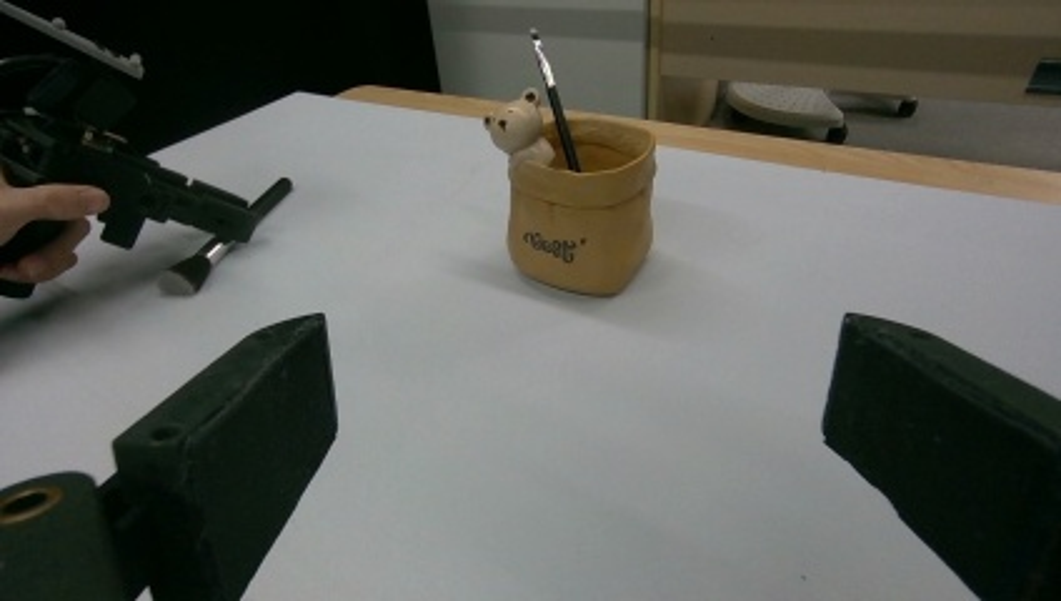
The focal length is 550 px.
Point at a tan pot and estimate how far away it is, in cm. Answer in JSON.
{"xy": [579, 214], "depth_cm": 27.3}
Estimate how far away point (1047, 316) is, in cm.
26.0
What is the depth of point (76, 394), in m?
0.288
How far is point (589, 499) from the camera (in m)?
0.211
